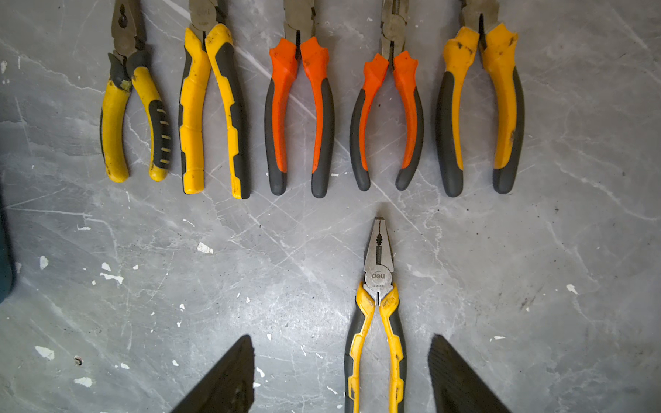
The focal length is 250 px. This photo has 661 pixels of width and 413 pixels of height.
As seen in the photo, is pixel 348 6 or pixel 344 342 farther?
pixel 344 342

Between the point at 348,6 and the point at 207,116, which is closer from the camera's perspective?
the point at 348,6

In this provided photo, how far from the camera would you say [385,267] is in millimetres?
196

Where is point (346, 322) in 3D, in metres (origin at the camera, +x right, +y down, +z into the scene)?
(0.014, 0.095, 0.220)

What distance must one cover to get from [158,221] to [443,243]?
0.251m

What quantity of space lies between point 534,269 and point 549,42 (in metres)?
0.161

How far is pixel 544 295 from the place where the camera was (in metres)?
0.198

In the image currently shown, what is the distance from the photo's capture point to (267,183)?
215mm

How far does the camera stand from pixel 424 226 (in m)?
0.204

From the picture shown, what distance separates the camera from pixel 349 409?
21.3 centimetres

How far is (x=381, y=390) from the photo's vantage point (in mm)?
223

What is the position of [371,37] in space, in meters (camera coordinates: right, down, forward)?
(0.032, -0.123, 0.193)

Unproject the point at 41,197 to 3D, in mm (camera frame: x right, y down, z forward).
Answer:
(-272, -8, 241)

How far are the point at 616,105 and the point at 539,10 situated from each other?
8.7 centimetres

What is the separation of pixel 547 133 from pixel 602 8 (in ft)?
0.284

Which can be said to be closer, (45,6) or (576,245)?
(576,245)

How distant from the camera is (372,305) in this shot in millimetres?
200

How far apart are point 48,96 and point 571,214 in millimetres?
452

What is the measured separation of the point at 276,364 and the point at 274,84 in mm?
226

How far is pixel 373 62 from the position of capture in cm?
17.6

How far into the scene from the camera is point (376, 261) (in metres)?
0.196
